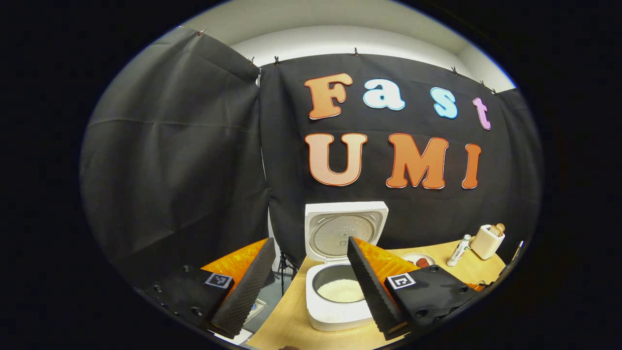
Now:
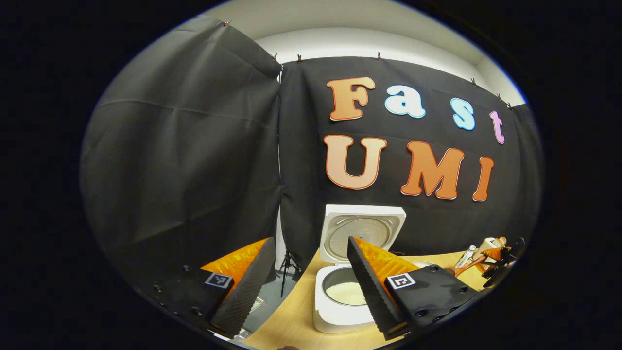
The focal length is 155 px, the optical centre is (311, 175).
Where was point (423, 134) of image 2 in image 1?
[404, 126]
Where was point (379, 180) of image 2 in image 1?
[363, 175]
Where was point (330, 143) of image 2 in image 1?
[311, 142]
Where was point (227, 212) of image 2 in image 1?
[216, 218]
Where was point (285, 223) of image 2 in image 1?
[275, 225]
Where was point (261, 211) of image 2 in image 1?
[250, 214]
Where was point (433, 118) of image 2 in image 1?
[413, 109]
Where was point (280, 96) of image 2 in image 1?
[259, 100]
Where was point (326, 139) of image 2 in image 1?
[307, 138]
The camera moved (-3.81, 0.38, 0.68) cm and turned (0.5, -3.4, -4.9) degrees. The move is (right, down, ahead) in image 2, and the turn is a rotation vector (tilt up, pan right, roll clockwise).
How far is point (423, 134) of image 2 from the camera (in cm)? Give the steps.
Same point in image 1: (404, 126)
Lens distortion: too large to triangulate
Depth by eye: about 62.3 cm
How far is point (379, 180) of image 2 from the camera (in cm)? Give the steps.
Same point in image 1: (363, 175)
Lens distortion: small
Corrected for the turn = (363, 175) rotated by (-0.5, 3.4, 4.9) degrees = (373, 181)
Shift in x = 373 - 379 = -6 px, too small to triangulate
Depth by eye: about 73.1 cm
